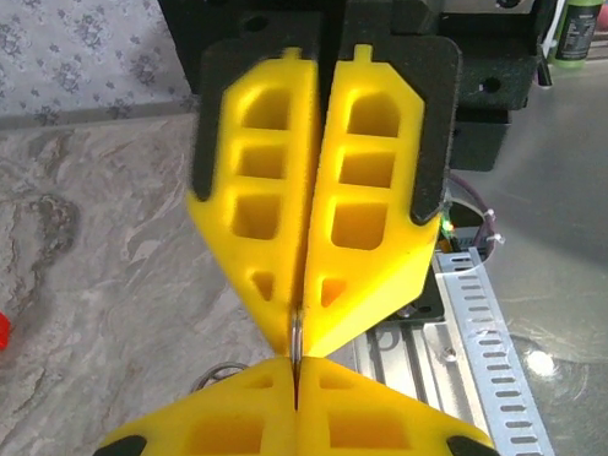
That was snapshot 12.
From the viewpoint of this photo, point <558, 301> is 42.8cm away.
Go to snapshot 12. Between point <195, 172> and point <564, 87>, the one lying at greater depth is point <564, 87>.
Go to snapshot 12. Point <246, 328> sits 42.8cm from the camera.
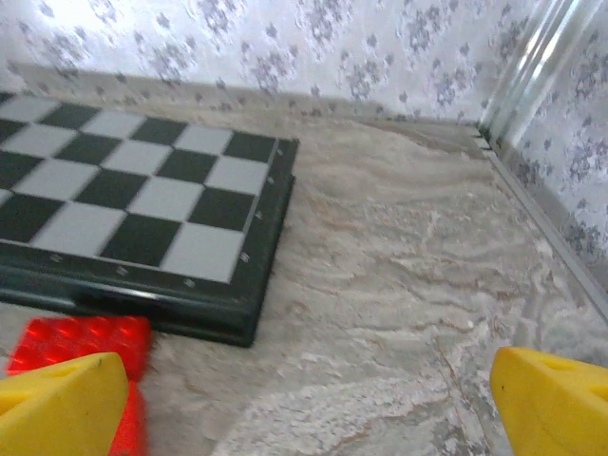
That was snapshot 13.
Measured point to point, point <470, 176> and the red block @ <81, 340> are 37.4cm apart.
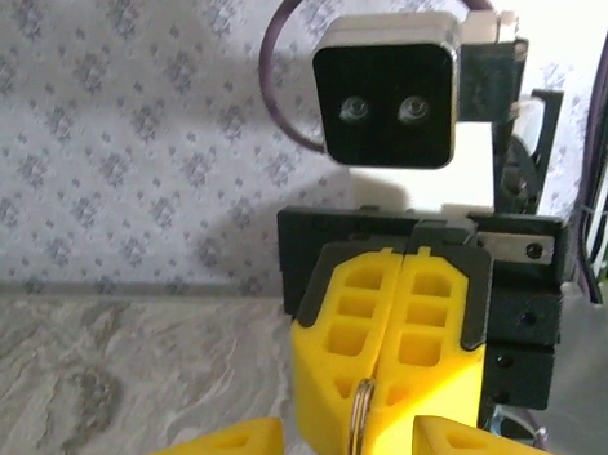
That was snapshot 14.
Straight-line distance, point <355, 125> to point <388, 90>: 1.6cm.
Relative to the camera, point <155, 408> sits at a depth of 53.7cm.
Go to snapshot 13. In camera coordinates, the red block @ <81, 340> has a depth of 20.0cm.
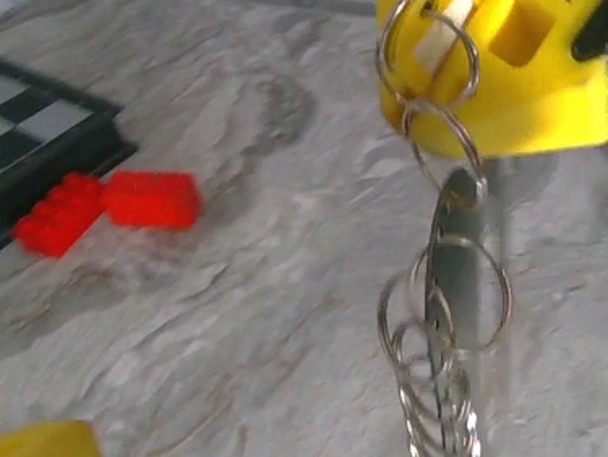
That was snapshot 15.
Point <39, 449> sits 8.6cm from the camera.
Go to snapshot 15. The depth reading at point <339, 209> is 46.5cm.
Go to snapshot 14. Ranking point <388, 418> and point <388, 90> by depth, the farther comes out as point <388, 90>.
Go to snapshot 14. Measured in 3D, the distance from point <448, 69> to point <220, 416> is 46.8cm.
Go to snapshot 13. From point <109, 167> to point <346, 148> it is 23.5cm.
